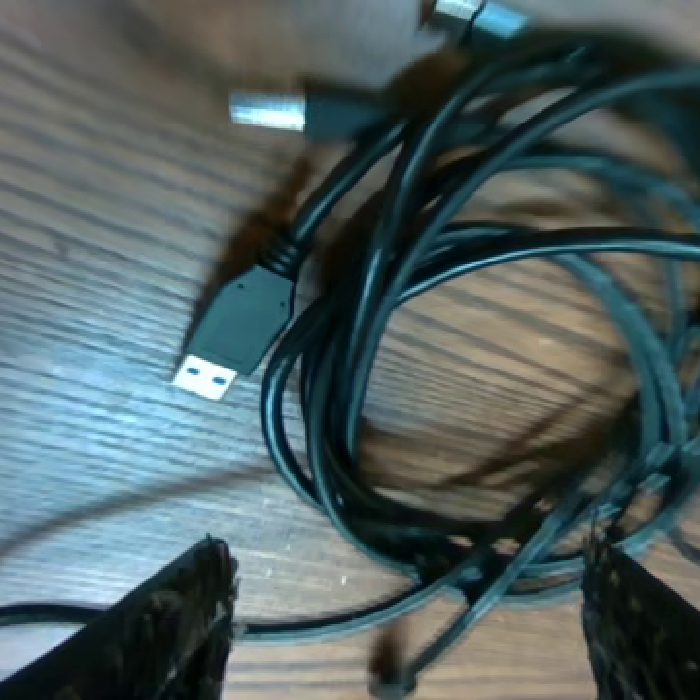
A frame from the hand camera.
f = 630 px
the USB plug at x=234, y=333 grasp width (inches) = 0.6
